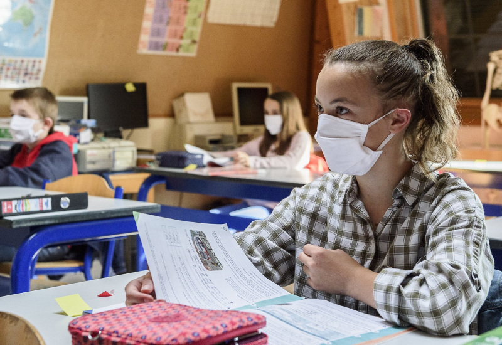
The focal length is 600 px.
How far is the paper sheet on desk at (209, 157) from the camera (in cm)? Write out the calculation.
Opposite edges: (184, 146), (231, 162)
Actual size ≈ 31.3 cm
Apparent size = √((231 − 184)² + (162 − 146)²) = 50 px
Distance = focal length × actual size ÷ apparent size = 600 × 31.3 ÷ 50 = 375.6 cm
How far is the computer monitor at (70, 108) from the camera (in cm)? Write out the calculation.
Opposite edges: (57, 108), (88, 108)
Actual size ≈ 22.2 cm
Apparent size = 88 − 57 = 31 px
Distance = focal length × actual size ÷ apparent size = 600 × 22.2 ÷ 31 = 429.7 cm
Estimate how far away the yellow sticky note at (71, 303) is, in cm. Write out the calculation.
Opposite edges: (55, 298), (91, 309)
Actual size ≈ 6.4 cm
Apparent size = √((91 − 55)² + (309 − 298)²) = 38 px
Distance = focal length × actual size ÷ apparent size = 600 × 6.4 ÷ 38 = 101.1 cm
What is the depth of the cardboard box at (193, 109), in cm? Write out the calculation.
Opposite edges: (173, 107), (212, 107)
Actual size ≈ 34.7 cm
Apparent size = 212 − 173 = 39 px
Distance = focal length × actual size ÷ apparent size = 600 × 34.7 ÷ 39 = 533.8 cm
